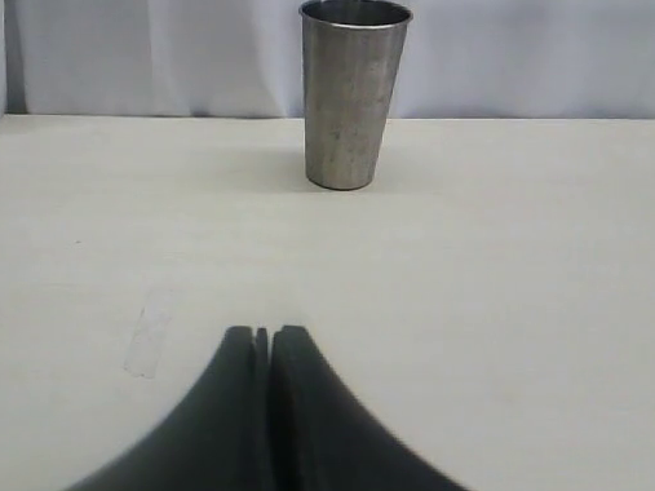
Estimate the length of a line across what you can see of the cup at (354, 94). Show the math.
True span ≈ 7.0 cm
Opposite edges: (304, 94), (392, 94)
Apparent span = 392 - 304 = 88 px
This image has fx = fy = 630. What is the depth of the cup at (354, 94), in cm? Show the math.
Depth = focal length × true span / apparent span = 630 × 7.0 / 88 = 50.1 cm
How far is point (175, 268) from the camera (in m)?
0.449
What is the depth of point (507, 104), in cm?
69.0
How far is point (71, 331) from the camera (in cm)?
39.3
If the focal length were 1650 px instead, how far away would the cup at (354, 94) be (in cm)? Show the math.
Depth = focal length × true span / apparent span = 1650 × 7.0 / 88 = 131.2 cm
